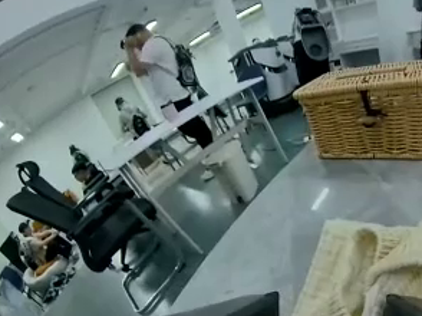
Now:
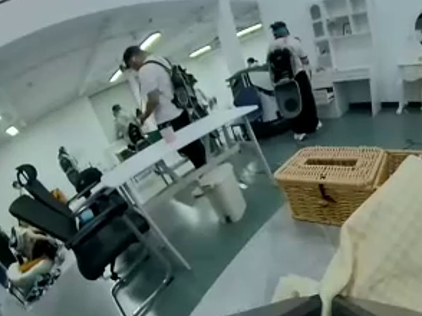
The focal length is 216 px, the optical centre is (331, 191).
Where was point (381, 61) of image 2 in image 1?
[388, 29]
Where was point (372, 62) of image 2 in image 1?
[379, 31]
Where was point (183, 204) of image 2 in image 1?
[192, 190]
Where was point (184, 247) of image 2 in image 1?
[195, 232]
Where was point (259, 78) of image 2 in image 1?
[262, 55]
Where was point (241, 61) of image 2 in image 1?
[243, 42]
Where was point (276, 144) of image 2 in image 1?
[285, 122]
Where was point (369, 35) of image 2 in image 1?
[374, 3]
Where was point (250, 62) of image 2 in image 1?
[252, 41]
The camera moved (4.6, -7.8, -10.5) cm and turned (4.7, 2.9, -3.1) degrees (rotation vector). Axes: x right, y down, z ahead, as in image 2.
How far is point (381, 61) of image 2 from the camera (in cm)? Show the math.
Same point in image 1: (388, 29)
Lens distortion: too large to triangulate
Depth by eye: about 305.7 cm
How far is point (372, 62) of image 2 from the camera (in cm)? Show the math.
Same point in image 1: (379, 31)
Lens distortion: too large to triangulate
Depth by eye: about 307.8 cm
